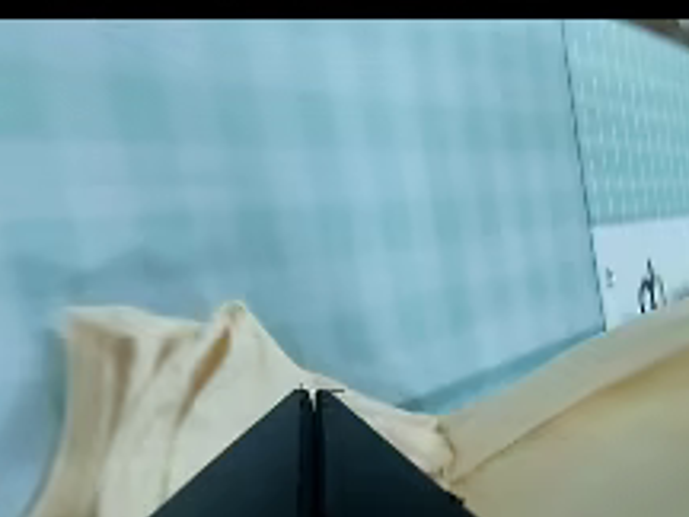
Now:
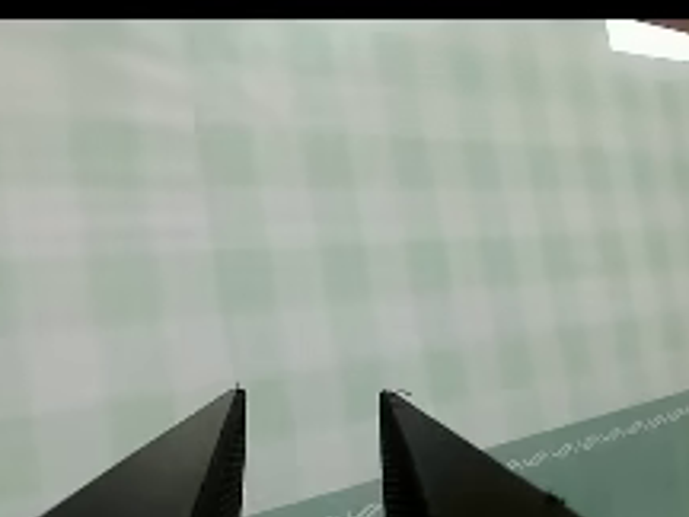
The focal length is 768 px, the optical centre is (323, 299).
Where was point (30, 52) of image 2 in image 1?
out of view
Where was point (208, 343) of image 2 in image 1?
[9, 334]
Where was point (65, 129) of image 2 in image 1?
out of view
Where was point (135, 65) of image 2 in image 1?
out of view
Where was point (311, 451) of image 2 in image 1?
[132, 451]
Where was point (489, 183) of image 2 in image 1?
[332, 151]
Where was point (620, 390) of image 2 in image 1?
[455, 365]
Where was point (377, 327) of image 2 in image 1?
[210, 309]
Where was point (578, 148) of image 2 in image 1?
[423, 116]
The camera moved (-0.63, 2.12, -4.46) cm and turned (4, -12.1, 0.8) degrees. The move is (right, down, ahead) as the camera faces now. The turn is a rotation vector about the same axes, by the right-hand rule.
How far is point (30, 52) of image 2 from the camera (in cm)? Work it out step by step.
Same point in image 1: out of view, so can't triangulate
Depth ≈ 41.1 cm
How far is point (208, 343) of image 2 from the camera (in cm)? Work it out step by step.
Same point in image 1: (9, 334)
Lens distortion: small
With the camera's turn undone = (9, 334) rotated by (-4, 12.1, -0.8) degrees = (185, 388)
Parallax in y = 388 − 343 = 45 px
Pixels from centre = 388 − 299 = 89 px
Depth = (focal length × move down − pixels from centre × move ahead) ÷ parallax = (768 × 2.12 − 89 × (-4.46)) ÷ 45 = (1628.16 − (-396.94)) ÷ 45 = 2025.1 ÷ 45 = 45.0 cm
